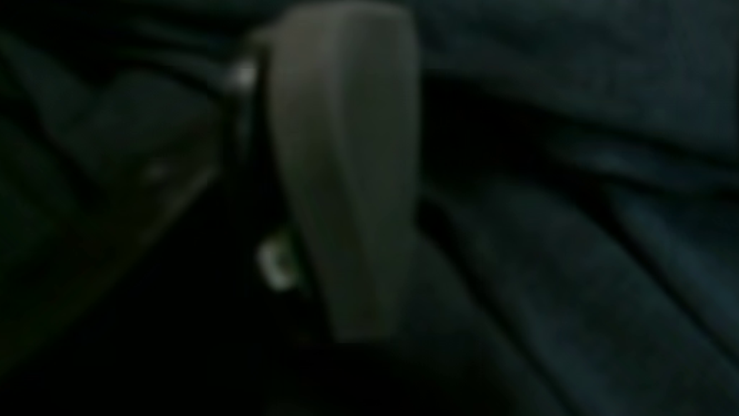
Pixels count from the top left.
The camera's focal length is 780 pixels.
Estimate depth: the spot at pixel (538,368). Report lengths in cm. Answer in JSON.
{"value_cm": 15.4}
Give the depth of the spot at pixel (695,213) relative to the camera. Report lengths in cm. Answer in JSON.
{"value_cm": 14.8}
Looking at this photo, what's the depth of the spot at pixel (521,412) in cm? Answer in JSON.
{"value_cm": 15.1}
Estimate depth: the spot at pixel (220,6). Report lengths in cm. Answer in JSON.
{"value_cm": 16.4}
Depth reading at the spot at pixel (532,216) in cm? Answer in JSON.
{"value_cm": 15.8}
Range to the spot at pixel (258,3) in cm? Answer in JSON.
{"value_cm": 16.1}
